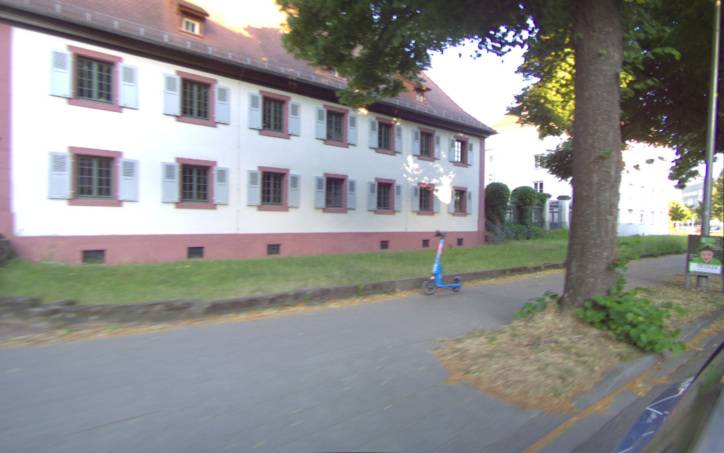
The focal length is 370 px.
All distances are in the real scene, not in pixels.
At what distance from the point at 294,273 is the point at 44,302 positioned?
4462mm

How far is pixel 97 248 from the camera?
39.0 feet

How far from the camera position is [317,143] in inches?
659

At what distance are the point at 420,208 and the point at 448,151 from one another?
3.88 meters

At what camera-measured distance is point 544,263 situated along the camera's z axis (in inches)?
440

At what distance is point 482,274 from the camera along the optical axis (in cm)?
926

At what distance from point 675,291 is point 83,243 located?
15.6 metres

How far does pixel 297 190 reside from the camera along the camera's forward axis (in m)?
16.1

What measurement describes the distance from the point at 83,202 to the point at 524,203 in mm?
25945

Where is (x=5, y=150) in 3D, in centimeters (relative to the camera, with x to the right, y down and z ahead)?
(-997, -195, 1061)

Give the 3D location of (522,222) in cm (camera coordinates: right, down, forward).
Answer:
(1191, 4, 2706)

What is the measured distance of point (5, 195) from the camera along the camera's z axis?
10616mm

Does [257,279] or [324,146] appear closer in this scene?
[257,279]

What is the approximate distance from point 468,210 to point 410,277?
16.6 m

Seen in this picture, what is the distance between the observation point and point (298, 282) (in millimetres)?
7599

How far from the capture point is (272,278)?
26.3 feet

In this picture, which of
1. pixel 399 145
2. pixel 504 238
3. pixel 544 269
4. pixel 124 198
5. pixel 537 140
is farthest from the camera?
pixel 537 140

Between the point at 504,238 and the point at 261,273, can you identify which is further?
the point at 504,238

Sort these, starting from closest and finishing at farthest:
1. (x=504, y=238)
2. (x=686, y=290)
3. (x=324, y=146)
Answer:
(x=686, y=290), (x=324, y=146), (x=504, y=238)

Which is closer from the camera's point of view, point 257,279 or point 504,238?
point 257,279

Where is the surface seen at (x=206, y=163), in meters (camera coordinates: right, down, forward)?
(-5.59, -2.09, 13.91)

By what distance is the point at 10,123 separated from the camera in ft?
35.1

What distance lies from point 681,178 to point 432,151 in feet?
44.5
